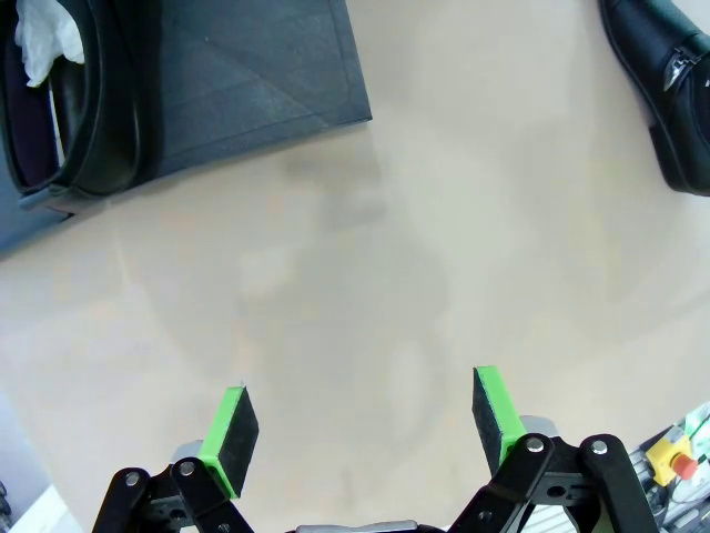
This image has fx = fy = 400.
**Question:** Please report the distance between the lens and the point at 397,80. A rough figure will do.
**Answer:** 29 centimetres

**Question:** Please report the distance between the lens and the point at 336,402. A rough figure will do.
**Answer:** 32 centimetres

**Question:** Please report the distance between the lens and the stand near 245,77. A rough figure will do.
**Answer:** 22 centimetres

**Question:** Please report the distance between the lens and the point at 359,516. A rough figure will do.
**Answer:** 34 centimetres

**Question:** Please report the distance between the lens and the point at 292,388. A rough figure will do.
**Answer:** 32 centimetres

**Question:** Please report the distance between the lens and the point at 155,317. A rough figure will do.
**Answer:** 31 centimetres

